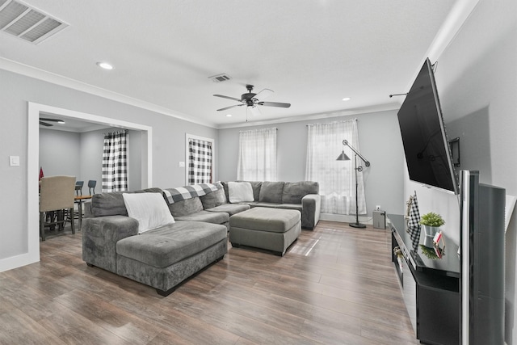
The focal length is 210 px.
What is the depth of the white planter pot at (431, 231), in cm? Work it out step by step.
Edge pixels: (422, 228), (439, 228)
Real span ~ 14.0 cm
Span in pixels = 439 - 422 = 17 px
Distance from the camera = focal length * real span / span in pixels = 210 * 14.0 / 17 = 172.9 cm
